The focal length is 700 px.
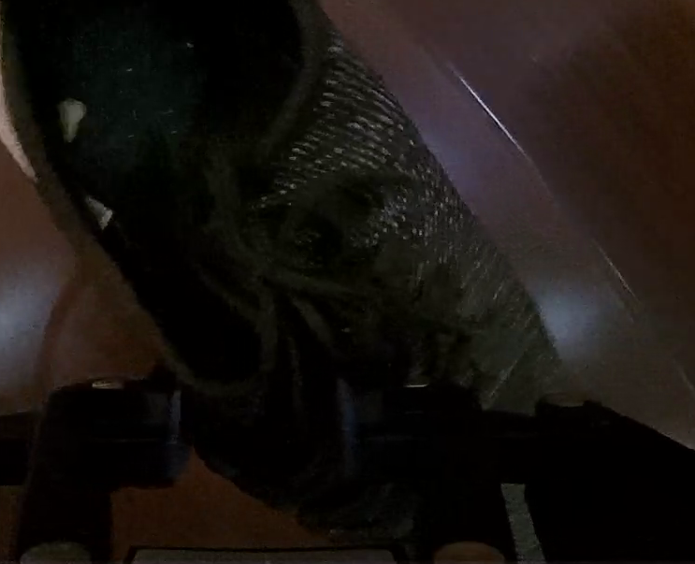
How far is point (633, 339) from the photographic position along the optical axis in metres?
0.23

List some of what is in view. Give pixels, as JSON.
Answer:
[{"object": "dark grey knit sneaker", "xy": [296, 203]}]

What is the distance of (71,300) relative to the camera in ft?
0.57

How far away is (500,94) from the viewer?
19.7 cm

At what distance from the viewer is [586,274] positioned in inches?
8.58

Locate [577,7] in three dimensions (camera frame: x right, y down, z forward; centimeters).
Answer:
(7.4, -8.3, 19.9)

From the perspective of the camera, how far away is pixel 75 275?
6.81 inches

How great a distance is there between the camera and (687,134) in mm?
221

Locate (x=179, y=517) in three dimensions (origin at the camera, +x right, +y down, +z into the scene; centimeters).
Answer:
(-4.6, 6.8, 18.9)

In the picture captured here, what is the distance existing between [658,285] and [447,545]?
18.5 centimetres

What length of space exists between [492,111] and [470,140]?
0.01 metres

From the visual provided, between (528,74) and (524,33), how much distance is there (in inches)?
0.49

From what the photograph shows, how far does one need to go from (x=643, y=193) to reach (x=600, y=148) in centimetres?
2.4

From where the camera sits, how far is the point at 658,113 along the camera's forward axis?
21.5 centimetres

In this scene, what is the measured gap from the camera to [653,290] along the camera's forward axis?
0.23m
